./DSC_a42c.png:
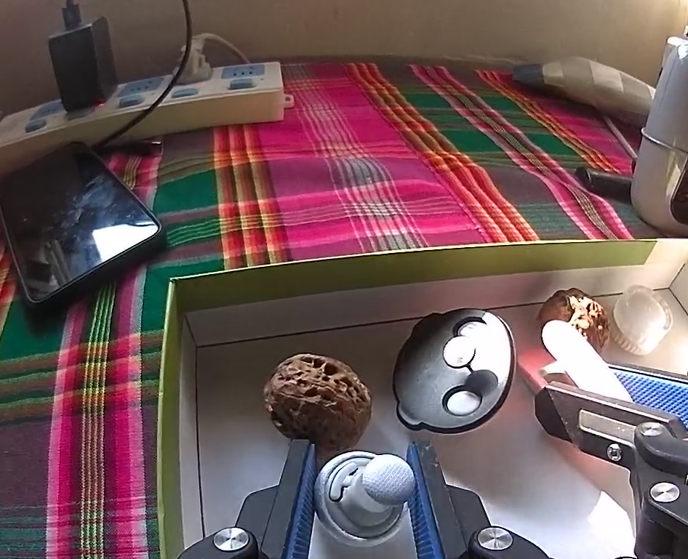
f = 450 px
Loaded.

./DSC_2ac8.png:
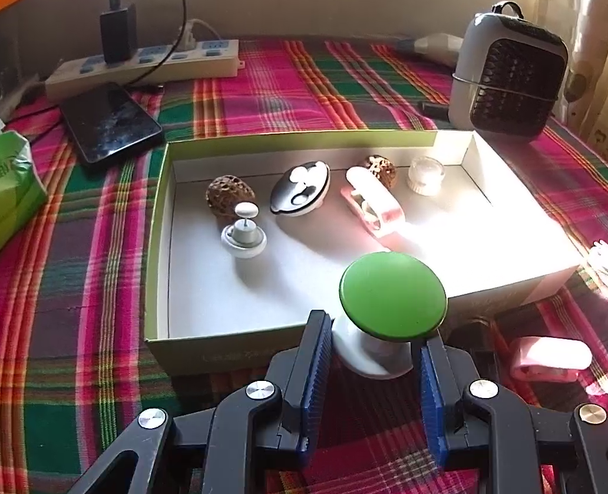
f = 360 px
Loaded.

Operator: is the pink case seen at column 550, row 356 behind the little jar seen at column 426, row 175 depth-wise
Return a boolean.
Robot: false
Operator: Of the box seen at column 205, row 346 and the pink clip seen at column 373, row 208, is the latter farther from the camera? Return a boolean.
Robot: true
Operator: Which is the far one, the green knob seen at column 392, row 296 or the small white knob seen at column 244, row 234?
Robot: The small white knob, it's more distant.
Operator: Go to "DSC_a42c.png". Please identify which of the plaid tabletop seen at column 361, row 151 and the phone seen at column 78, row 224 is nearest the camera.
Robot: The closer one is the phone.
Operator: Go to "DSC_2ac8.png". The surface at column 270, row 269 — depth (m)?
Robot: That's 0.206 meters.
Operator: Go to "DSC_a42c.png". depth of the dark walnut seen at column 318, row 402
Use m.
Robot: Close to 0.116 meters.
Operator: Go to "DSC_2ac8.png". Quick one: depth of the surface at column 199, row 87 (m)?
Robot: 0.361 meters, roughly.
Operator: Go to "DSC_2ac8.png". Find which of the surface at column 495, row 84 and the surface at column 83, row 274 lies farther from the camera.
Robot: the surface at column 495, row 84
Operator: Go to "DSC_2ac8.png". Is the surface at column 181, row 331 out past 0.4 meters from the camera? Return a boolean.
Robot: false
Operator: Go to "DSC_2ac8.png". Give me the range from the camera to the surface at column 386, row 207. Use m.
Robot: The depth is 0.216 meters.
